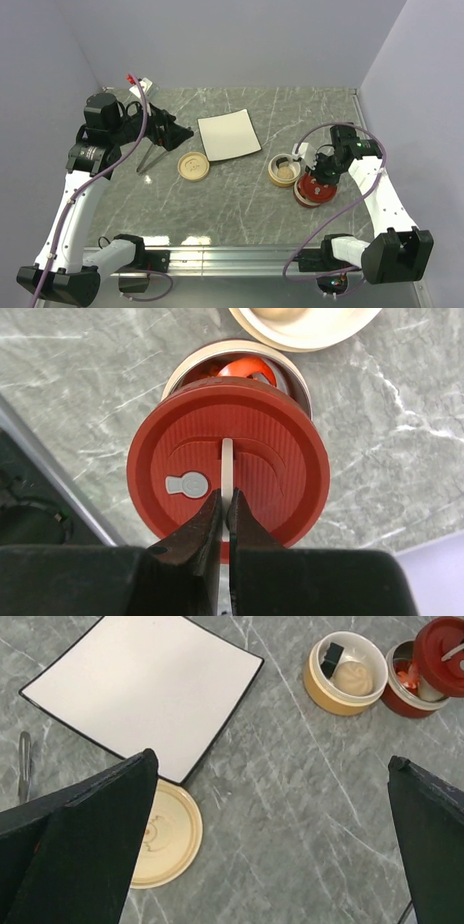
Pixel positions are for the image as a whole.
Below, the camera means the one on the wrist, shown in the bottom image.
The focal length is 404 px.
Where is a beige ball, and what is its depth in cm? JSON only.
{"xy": [353, 680], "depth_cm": 56.2}
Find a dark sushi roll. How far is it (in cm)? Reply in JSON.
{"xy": [331, 655], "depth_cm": 55.8}
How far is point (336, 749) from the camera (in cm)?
56.0
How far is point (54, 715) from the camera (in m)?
0.457
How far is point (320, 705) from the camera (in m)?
0.572
